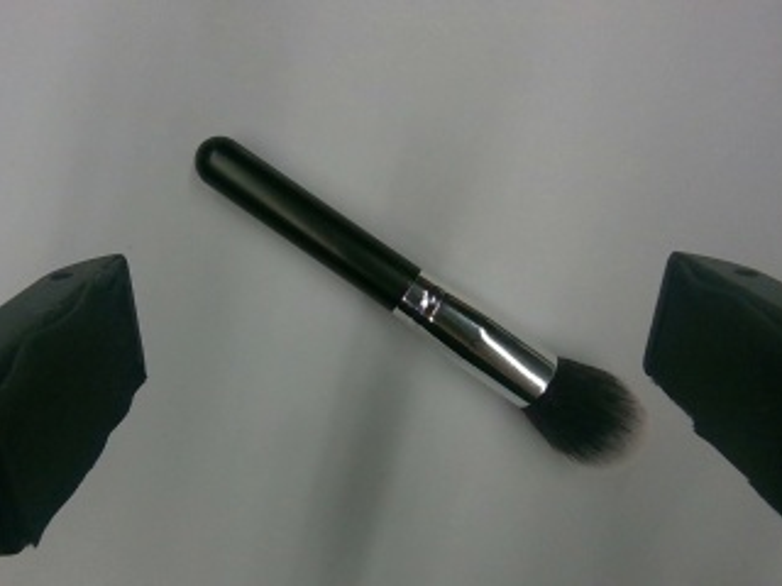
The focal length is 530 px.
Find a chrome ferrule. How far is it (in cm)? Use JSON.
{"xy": [514, 365], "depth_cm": 16.0}
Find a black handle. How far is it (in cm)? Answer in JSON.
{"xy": [243, 177], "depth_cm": 16.3}
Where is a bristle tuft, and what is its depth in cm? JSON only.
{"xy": [585, 416], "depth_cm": 15.8}
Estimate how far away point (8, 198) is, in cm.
18.1
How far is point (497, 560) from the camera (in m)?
0.182
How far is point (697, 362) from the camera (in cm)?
6.6
